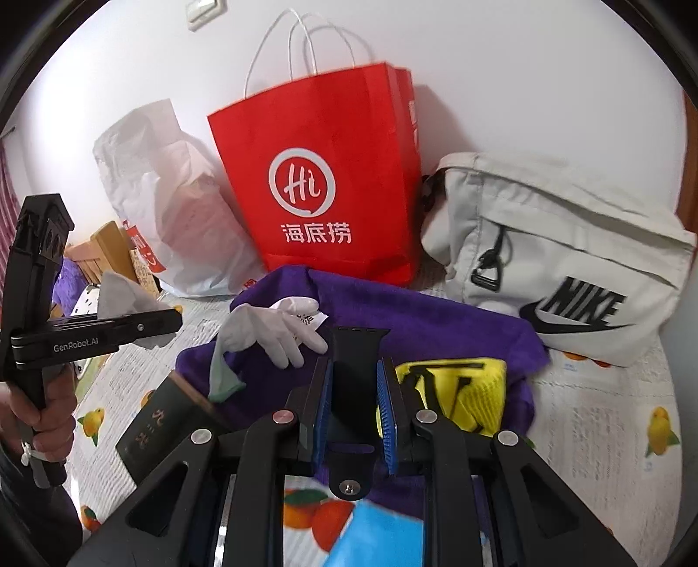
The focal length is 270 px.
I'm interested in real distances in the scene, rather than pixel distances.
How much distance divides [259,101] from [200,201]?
0.178 meters

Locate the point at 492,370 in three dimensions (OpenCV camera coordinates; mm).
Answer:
(94, 51, 162)

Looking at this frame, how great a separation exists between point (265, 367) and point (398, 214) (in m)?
0.224

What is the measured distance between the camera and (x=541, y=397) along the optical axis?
206 mm

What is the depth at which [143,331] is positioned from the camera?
149 mm

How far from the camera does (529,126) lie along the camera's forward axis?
0.790 ft

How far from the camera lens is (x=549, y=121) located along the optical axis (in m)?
0.224

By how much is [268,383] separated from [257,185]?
0.765 feet

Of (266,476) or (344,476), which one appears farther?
(344,476)

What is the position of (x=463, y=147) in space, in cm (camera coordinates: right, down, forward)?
(14.4, -19.8, 29.7)

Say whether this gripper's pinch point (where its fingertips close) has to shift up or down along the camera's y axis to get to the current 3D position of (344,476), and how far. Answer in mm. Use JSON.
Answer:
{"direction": "down", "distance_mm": 39}

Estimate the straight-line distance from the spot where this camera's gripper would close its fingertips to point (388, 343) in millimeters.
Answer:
163

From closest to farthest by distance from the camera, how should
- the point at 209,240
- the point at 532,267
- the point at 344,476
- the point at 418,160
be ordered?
the point at 344,476
the point at 532,267
the point at 418,160
the point at 209,240

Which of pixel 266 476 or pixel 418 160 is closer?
pixel 266 476

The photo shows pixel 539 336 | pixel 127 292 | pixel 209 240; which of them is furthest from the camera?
pixel 209 240

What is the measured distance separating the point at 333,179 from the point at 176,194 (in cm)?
22.4

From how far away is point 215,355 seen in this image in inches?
8.55

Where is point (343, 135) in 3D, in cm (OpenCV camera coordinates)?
(-1.1, -15.6, 22.6)

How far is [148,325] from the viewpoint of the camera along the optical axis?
0.498 ft

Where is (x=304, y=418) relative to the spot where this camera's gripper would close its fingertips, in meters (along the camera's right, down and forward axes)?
(-0.017, 0.001, -0.055)

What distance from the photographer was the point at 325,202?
28.4 centimetres

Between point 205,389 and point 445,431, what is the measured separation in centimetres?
24.4

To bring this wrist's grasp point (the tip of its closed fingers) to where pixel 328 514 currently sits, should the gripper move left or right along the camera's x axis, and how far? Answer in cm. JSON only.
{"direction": "left", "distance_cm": 2.3}

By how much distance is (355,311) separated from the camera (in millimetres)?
327

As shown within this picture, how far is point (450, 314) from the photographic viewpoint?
0.275m

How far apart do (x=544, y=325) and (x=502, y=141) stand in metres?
0.238

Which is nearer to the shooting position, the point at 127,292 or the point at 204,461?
the point at 204,461
